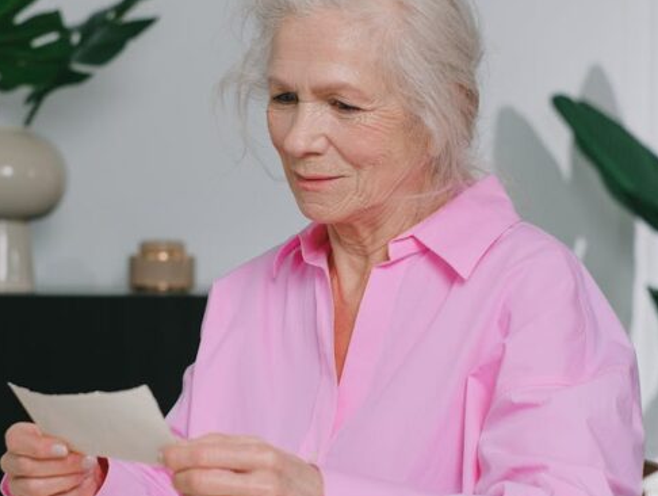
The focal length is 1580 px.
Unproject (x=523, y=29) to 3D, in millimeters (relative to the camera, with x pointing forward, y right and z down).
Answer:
(3941, 482, -543)

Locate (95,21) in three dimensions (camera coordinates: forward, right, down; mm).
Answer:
(3518, -524, -509)

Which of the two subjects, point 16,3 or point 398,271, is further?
point 16,3

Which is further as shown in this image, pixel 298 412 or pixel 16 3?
pixel 16 3

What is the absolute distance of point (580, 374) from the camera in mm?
1690

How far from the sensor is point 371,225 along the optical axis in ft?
6.40

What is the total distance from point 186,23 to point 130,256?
2.09ft

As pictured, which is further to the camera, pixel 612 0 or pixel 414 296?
pixel 612 0

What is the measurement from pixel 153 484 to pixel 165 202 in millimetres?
2085

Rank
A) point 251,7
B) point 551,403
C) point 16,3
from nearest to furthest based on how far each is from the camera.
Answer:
1. point 551,403
2. point 251,7
3. point 16,3

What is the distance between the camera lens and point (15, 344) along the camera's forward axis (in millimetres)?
3233

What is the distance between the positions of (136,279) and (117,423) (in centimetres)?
222

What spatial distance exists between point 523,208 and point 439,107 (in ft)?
6.86

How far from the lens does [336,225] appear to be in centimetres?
198

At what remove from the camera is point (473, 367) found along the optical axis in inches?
70.0

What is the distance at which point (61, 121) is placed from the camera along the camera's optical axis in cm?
388

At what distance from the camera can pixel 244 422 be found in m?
1.93

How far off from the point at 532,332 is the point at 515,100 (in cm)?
230

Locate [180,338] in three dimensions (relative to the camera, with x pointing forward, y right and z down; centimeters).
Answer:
(336, -32, 19)

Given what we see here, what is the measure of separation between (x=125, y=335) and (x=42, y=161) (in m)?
0.45

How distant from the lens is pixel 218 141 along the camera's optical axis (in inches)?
154

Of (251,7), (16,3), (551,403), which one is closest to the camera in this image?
(551,403)

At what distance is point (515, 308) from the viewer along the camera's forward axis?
1765 mm
